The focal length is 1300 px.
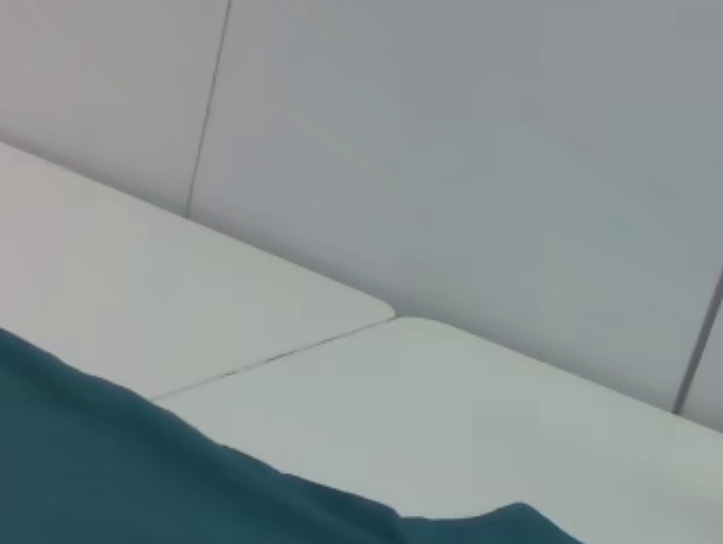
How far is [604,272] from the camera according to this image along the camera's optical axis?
32.79 inches

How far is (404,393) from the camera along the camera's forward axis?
28.52 inches

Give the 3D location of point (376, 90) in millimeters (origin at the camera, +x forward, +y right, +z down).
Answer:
(885, 10, -122)

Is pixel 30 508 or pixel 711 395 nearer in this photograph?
pixel 30 508

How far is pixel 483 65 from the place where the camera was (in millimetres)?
850

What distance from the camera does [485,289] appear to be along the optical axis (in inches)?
34.27

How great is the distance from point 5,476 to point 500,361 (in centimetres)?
39.2

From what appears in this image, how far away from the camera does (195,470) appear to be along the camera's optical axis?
1.781 ft

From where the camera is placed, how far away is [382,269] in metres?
0.902

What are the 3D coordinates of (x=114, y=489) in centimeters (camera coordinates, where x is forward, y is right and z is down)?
(51.7, -9.9, 8.7)

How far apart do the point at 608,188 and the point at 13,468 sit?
0.446 meters

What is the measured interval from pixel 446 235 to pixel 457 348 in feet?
0.292

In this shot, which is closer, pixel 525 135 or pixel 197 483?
pixel 197 483

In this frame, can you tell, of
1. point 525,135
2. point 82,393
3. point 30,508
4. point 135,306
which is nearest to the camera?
point 30,508

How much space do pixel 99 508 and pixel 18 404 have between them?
92 mm

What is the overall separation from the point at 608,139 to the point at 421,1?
0.510 ft

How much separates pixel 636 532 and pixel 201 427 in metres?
0.214

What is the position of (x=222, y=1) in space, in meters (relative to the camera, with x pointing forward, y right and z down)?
(0.929, -0.097, -0.189)

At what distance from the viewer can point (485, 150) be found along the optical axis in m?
0.857

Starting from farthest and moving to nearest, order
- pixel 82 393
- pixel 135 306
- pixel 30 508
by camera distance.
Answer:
1. pixel 135 306
2. pixel 82 393
3. pixel 30 508

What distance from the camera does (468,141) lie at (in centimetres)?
86.1

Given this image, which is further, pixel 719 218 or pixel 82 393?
pixel 719 218

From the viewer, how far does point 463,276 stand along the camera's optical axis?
87.6cm
